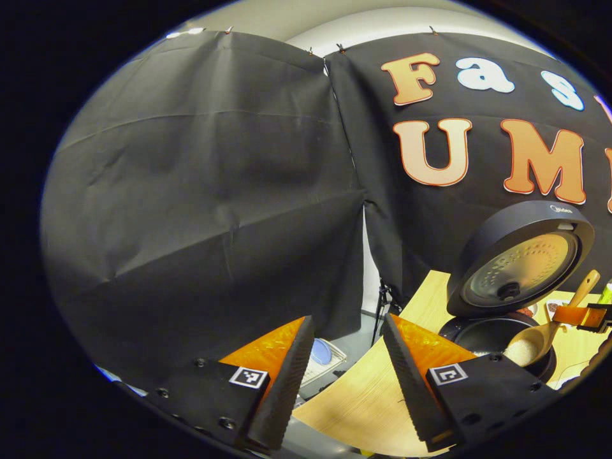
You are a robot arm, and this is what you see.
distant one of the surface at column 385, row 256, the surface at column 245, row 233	surface at column 385, row 256
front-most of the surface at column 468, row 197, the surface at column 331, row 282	surface at column 468, row 197
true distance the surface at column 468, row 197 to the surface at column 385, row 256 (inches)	22.1
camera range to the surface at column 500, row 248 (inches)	5.4
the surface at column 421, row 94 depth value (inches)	22.2
